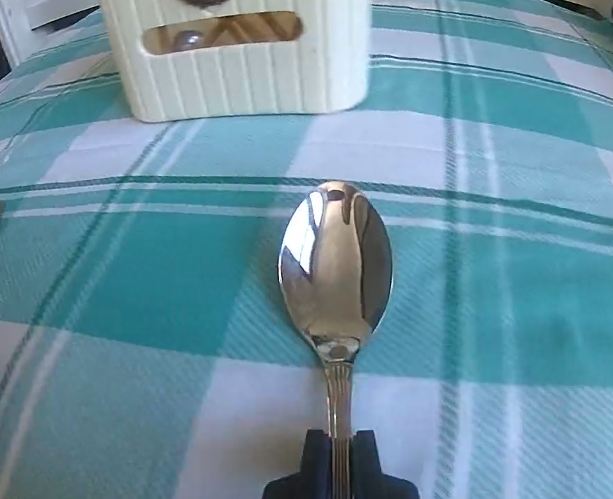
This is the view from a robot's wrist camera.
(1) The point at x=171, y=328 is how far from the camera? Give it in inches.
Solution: 6.1 inches.
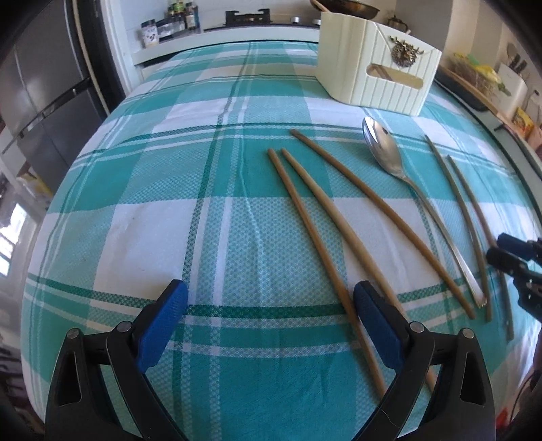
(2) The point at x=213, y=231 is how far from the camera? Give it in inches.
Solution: 5.2 inches.
